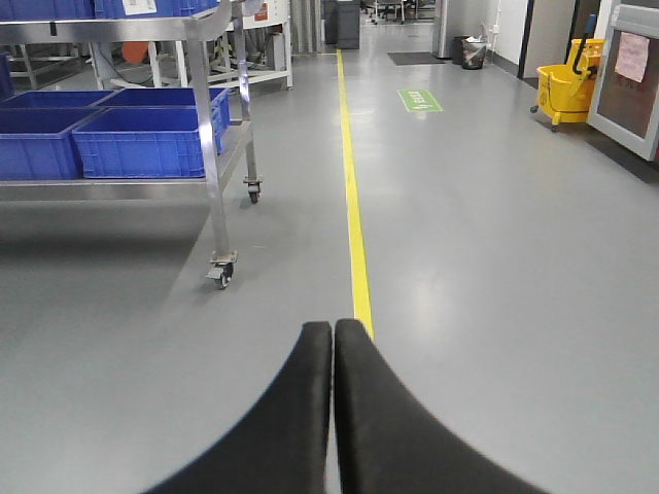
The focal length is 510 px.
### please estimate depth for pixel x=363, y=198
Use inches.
97.7 in

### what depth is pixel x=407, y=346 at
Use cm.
151.7 cm

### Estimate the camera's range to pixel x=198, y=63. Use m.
1.503 m

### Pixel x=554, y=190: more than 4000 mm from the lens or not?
No

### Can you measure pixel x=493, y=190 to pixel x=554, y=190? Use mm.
290 mm

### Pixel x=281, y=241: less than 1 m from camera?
No

